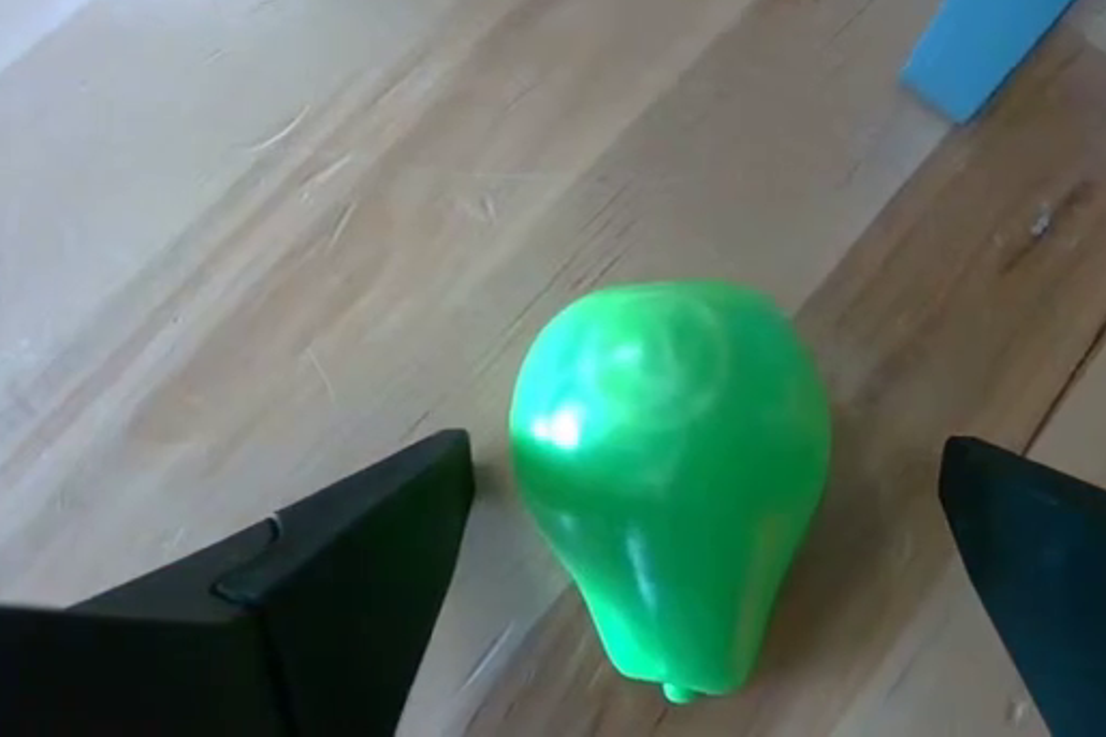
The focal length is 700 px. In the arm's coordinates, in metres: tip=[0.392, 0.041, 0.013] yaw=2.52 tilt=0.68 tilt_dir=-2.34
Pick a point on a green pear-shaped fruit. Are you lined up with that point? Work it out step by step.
Green pear-shaped fruit: at (668, 417)
Where the gripper would land if it went straight down: (706, 478)
Error right in the picture: about -0.009 m
Error up in the picture: about 0.004 m
Picture right, in the arm's axes = (cos(yaw), sin(yaw)) = (cos(2.52), sin(2.52)) = (-0.813, 0.582)
Picture up, in the arm's axes = (-sin(yaw), cos(yaw)) = (-0.582, -0.813)
Move = error right * picture right + error up * picture up = -0.009 * (-0.813, 0.582) + 0.004 * (-0.582, -0.813) = (0.005, -0.008) m
Target = tip + move = (0.392, 0.041) + (0.005, -0.008) = (0.397, 0.033) m
Distance to move = sqrt(0.005^2 + (-0.008)^2) = 0.009 m
Lined up (within 0.02 m)? 0.009 < 0.02, so yes
